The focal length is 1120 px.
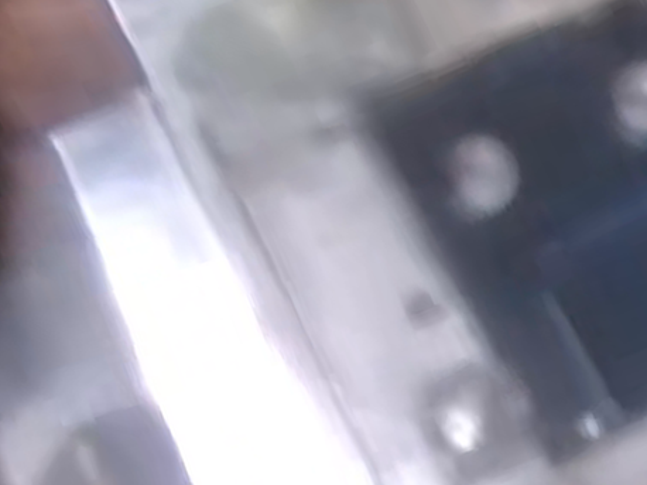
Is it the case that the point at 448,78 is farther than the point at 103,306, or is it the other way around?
the point at 103,306

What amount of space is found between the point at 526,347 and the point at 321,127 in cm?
18.6

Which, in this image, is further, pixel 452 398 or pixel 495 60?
pixel 495 60

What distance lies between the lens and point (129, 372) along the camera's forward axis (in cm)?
116.4

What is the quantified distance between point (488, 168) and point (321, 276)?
120 mm

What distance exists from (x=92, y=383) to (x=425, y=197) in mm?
609

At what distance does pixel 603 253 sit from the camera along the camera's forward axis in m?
0.647

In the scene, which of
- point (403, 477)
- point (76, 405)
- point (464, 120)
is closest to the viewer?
point (403, 477)

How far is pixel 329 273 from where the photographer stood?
66.3 cm

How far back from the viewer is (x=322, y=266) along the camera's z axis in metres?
0.665

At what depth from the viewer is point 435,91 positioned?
2.262ft

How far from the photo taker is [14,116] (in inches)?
50.18

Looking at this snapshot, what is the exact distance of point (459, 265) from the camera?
65.3 cm

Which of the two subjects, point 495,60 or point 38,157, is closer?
point 495,60

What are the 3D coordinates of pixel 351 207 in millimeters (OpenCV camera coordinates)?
(17, -21, 674)

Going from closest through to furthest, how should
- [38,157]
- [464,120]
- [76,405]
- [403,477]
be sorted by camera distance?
[403,477]
[464,120]
[76,405]
[38,157]

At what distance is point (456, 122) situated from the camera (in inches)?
26.76

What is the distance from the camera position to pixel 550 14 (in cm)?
69.9

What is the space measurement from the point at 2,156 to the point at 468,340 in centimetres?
82.3

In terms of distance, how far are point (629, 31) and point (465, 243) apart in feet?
0.569

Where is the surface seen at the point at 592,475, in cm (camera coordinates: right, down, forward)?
(14.2, 12.3, 58.7)

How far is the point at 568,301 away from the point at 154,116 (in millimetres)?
317

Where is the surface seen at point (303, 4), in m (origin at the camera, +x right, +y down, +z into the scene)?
(-0.013, -0.158, 0.748)
